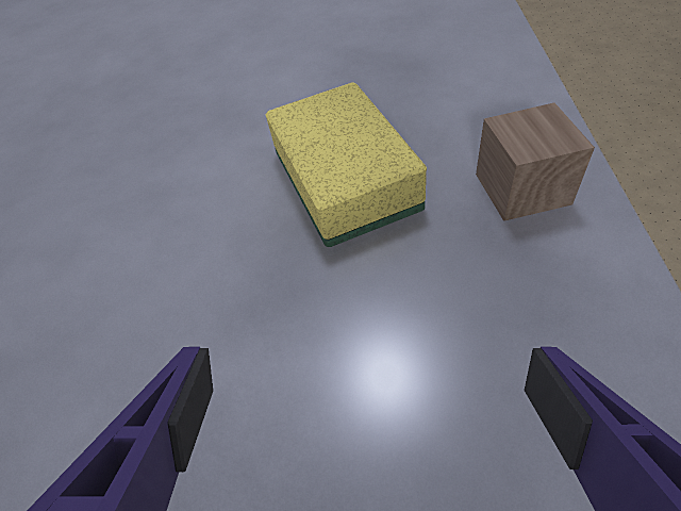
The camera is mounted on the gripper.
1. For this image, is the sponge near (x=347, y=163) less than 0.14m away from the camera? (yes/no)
No
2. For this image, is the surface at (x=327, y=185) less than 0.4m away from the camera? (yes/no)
Yes
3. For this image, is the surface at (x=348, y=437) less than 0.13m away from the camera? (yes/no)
No
